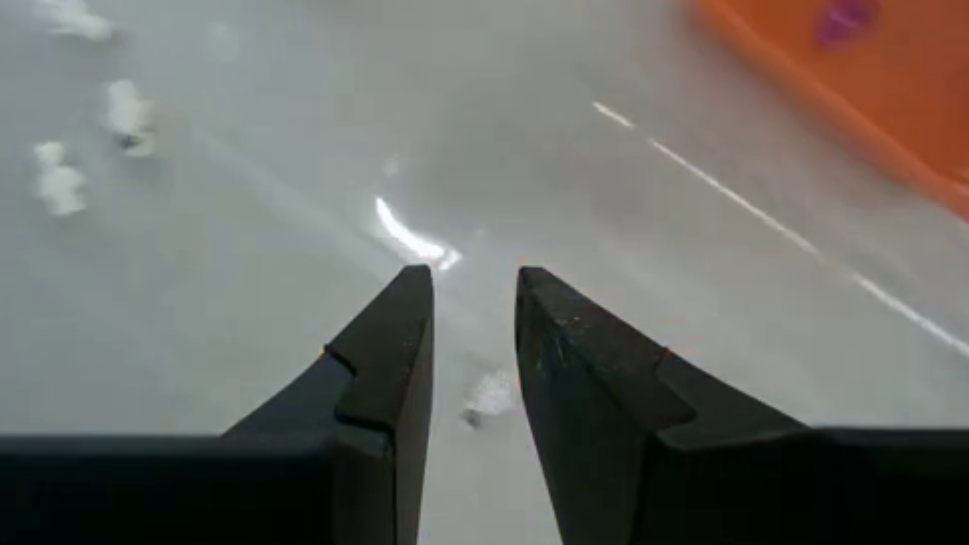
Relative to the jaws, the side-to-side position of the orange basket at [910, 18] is 7 inches to the right.
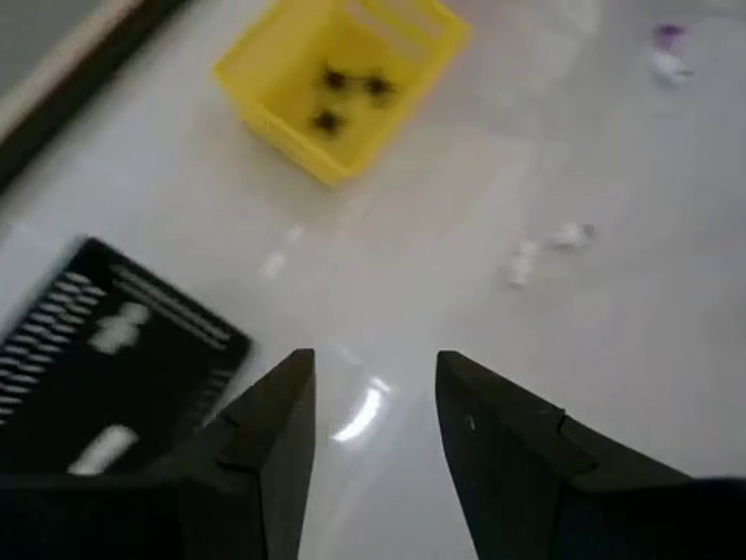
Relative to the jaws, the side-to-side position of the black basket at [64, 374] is 7 inches to the left.
